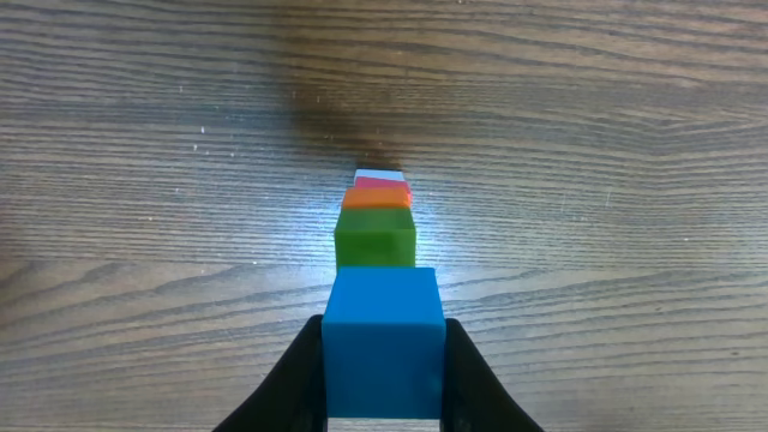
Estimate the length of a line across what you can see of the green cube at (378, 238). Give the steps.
Physical span ≈ 2.6 cm
Edges: (335, 238), (415, 238)
Apparent span = 415 - 335 = 80 px
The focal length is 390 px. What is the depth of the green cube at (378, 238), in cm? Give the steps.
Distance from the camera = focal length × physical span / apparent span = 390 × 2.6 / 80 = 12.7 cm
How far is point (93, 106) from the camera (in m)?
0.210
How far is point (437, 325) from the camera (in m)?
0.080
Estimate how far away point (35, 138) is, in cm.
21.4
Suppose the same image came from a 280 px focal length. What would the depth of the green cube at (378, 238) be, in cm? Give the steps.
Distance from the camera = focal length × physical span / apparent span = 280 × 2.6 / 80 = 9.1 cm
